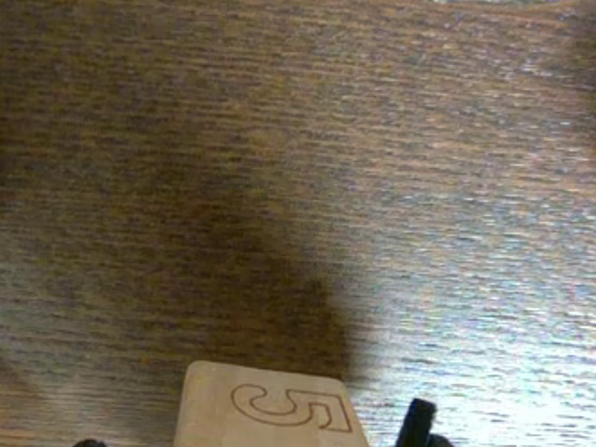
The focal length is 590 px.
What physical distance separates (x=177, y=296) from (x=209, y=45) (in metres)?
0.044

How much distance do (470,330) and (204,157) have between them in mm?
59

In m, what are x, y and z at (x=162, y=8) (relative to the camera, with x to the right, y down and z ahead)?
(-0.022, -0.035, 0.094)

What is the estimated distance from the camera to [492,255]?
11.0cm

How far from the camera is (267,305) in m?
0.107

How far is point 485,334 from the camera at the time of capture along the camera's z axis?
11.3cm

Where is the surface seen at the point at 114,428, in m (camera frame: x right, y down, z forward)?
(-0.036, 0.040, 0.109)

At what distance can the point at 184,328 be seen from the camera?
0.106 metres

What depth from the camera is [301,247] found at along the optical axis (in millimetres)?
106

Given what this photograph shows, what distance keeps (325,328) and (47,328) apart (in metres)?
0.052

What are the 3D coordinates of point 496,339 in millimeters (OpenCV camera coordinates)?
(36, 22, 113)

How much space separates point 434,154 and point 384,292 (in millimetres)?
26

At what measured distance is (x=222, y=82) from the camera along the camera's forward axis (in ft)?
0.322

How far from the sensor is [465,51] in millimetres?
102

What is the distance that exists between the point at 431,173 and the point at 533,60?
0.024 meters

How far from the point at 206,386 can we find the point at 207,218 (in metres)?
0.029

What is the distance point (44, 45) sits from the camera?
93mm

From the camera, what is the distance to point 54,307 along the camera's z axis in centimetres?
10.2
